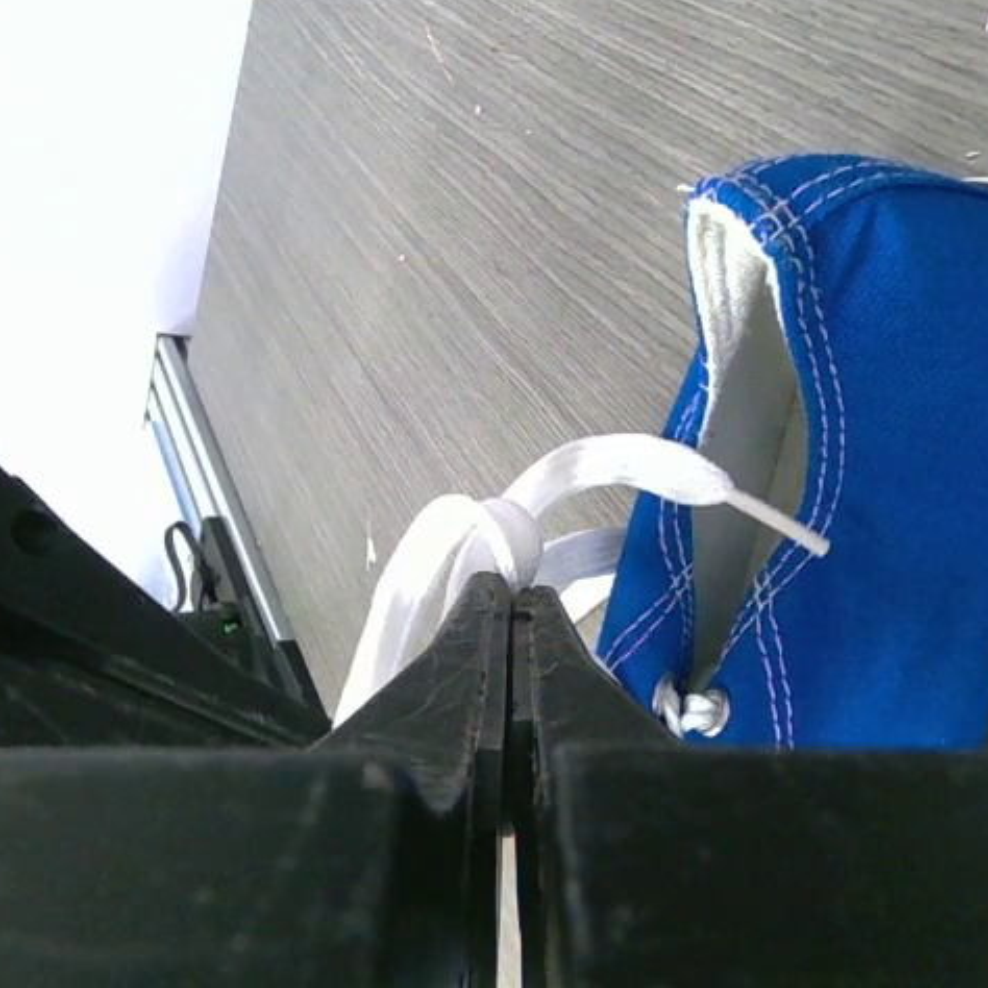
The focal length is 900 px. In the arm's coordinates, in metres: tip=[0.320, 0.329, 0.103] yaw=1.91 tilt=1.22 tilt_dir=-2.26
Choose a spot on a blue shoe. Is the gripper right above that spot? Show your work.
Blue shoe: pixel (928, 309)
Where the gripper would land: (657, 587)
Gap right in the image ≈ 0.053 m
Gap up in the image ≈ 0.042 m
Image right, in the arm's axes = (cos(yaw), sin(yaw)) = (cos(1.91), sin(1.91)) = (-0.333, 0.943)
Image up, in the arm's axes = (-sin(yaw), cos(yaw)) = (-0.943, -0.333)
Move = gap right × image right + gap up × image up = 0.053 × (-0.333, 0.943) + 0.042 × (-0.943, -0.333) = (-0.057, 0.036) m
New position = tip + move = (0.320, 0.329) + (-0.057, 0.036) = (0.263, 0.365) m
Length of the move = √((-0.057)² + 0.036²) = 0.067 m
Lined up (within 0.02 m)? 0.067 ≥ 0.02, so no
